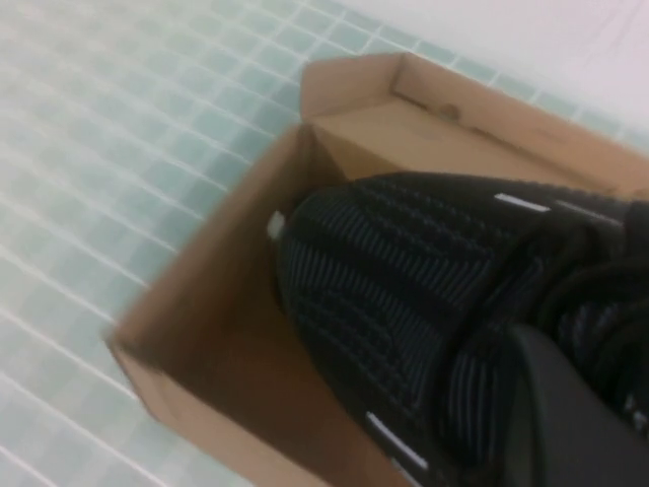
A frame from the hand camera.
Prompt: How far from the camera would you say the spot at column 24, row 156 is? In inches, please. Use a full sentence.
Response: Measured from the camera, the spot at column 24, row 156 is 23.6 inches away.

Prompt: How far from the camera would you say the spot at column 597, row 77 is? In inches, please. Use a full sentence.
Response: Measured from the camera, the spot at column 597, row 77 is 24.4 inches away.

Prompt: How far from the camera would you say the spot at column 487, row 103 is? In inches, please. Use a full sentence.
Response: Measured from the camera, the spot at column 487, row 103 is 22.7 inches away.

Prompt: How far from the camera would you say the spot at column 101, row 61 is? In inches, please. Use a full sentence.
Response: Measured from the camera, the spot at column 101, row 61 is 26.6 inches away.

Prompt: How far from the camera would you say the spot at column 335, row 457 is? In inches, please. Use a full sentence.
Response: Measured from the camera, the spot at column 335, row 457 is 17.4 inches away.

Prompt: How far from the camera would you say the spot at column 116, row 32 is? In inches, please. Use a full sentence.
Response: Measured from the camera, the spot at column 116, row 32 is 27.7 inches away.

